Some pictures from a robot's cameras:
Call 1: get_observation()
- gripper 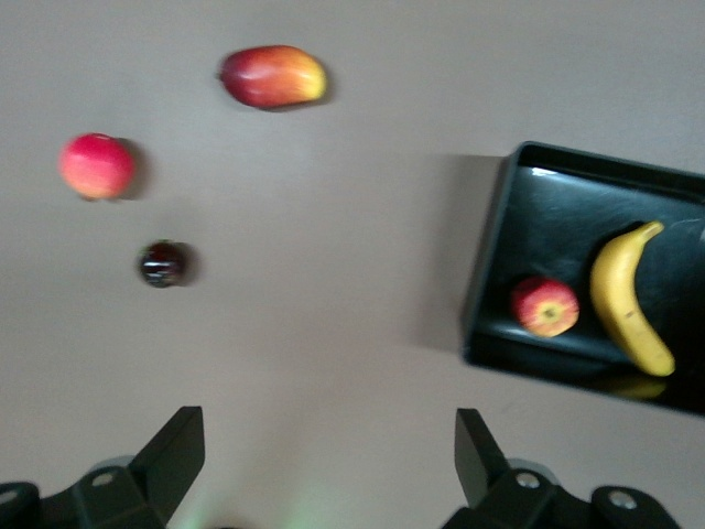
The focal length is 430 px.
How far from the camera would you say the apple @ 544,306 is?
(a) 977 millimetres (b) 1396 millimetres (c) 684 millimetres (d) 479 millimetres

d

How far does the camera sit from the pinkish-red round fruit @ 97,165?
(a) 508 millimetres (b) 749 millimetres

a

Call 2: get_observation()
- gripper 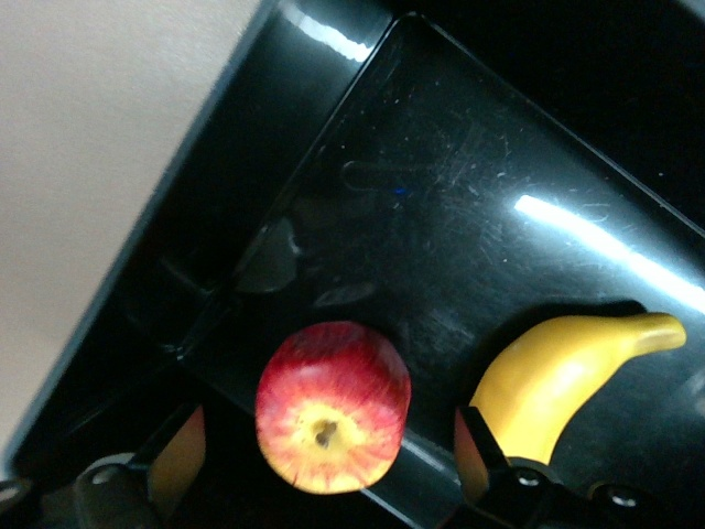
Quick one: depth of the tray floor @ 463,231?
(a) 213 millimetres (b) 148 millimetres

a

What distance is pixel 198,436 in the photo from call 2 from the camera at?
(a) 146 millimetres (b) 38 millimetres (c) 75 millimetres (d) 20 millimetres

a

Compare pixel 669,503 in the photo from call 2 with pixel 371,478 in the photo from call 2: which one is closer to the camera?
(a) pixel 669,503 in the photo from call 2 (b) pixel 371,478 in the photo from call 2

b

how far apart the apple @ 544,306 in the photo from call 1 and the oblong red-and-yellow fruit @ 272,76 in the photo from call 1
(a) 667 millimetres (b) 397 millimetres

b

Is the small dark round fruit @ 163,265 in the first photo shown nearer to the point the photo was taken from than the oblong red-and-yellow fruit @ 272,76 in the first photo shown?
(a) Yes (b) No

b

